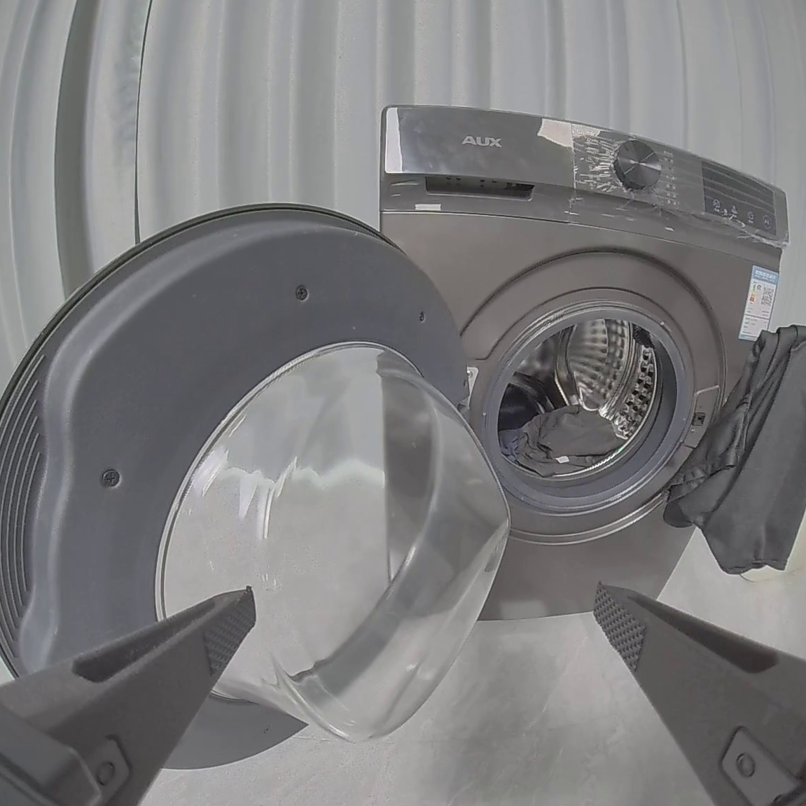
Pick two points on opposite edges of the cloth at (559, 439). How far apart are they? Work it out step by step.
Physical span ≈ 11.0 cm
Opposite edges: (550, 411), (569, 469)
Span in pixels = √((569 - 550)² + (469 - 411)²) = 61 px
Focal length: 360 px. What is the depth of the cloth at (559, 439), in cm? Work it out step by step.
Distance = focal length × physical span / span in pixels = 360 × 11.0 / 61 = 64.9 cm
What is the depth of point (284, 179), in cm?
78.4
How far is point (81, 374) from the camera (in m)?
0.102
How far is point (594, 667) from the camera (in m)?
0.554
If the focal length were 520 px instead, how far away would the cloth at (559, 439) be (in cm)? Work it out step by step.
Distance = focal length × physical span / span in pixels = 520 × 11.0 / 61 = 93.8 cm
